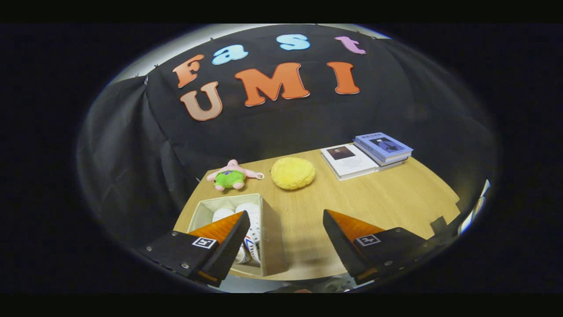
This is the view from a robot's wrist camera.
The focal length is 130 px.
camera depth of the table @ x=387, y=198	0.306m
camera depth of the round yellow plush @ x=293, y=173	0.431m
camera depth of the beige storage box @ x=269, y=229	0.253m
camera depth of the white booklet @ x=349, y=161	0.494m
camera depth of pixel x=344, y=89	0.571m
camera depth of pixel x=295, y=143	0.748m
